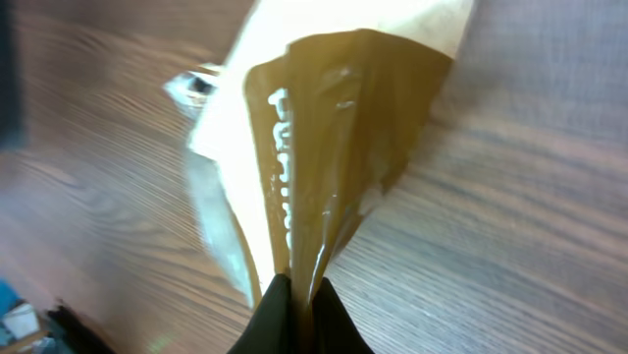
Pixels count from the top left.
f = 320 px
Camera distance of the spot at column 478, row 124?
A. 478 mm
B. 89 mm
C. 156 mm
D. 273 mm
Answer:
C. 156 mm
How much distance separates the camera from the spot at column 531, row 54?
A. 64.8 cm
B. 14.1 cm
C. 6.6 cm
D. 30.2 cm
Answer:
B. 14.1 cm
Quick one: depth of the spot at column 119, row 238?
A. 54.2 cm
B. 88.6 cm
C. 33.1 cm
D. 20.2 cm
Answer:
C. 33.1 cm
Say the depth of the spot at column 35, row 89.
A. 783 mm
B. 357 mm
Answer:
B. 357 mm
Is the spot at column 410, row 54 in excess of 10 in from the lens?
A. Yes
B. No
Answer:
B. No
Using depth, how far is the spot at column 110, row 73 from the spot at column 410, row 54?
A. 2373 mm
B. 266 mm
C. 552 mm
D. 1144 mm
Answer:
B. 266 mm
